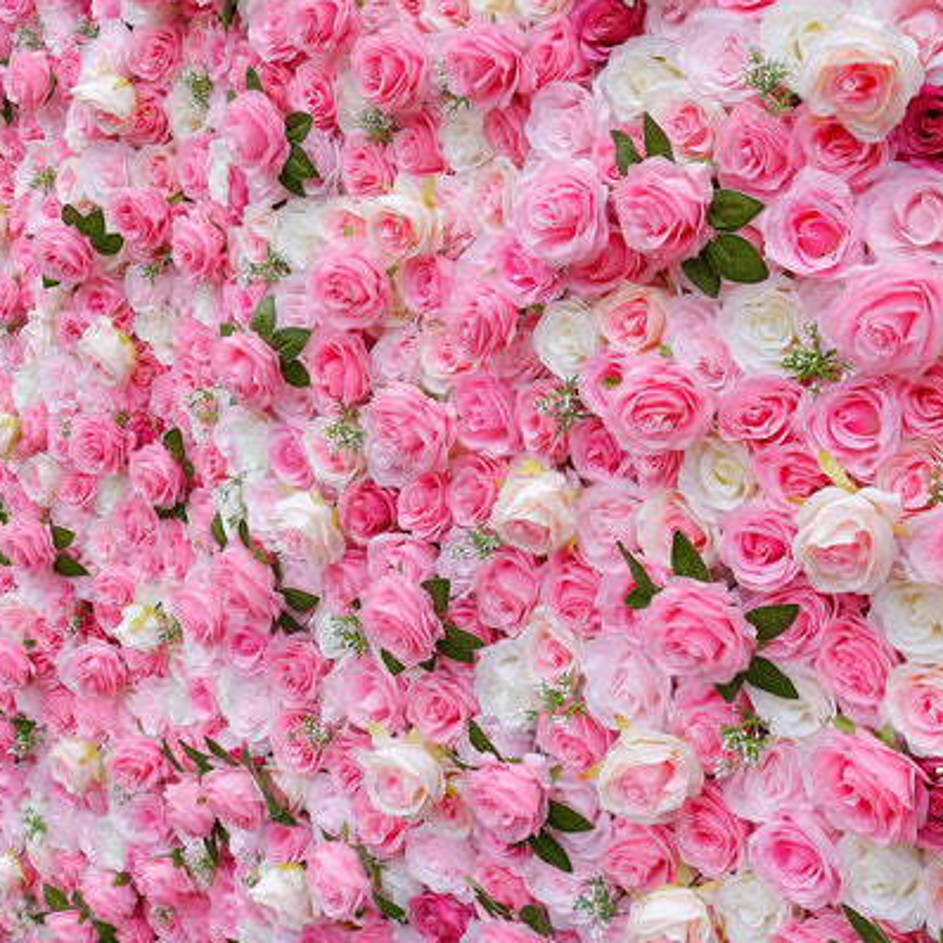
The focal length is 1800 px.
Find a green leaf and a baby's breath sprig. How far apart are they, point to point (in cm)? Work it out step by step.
Green leaf: at (640, 584), depth ≈ 132.7 cm
Baby's breath sprig: at (816, 361), depth ≈ 122.5 cm
Gap in the image plane ≈ 19.4 cm
Depth gap = 132.7 - 122.5 = 10.2 cm
Distance = sqrt(gap in the image plane^2 + depth gap^2) = sqrt(19.4^2 + 10.2^2) = 21.9 cm
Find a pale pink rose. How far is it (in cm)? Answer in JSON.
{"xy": [865, 787], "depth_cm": 120.1}
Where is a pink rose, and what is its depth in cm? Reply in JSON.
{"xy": [697, 631], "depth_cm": 126.7}
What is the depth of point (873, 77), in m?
1.158
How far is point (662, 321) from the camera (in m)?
1.319
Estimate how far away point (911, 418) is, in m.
1.199
